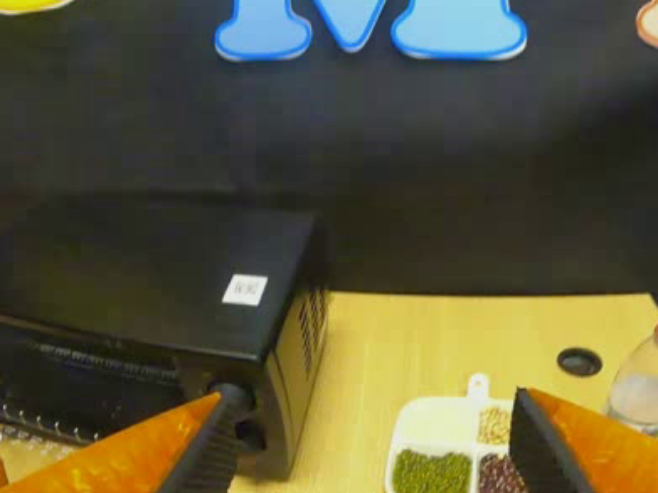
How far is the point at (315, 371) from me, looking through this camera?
20.5 in.

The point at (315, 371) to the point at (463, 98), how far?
14.0 in.

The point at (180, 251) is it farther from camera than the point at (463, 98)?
No.

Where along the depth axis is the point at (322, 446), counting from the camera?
18.9 in.

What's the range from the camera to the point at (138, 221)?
20.6 in.

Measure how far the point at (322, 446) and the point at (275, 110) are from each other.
15.9 in.

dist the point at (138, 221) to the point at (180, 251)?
3.5 in.

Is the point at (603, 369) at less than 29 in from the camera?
Yes.

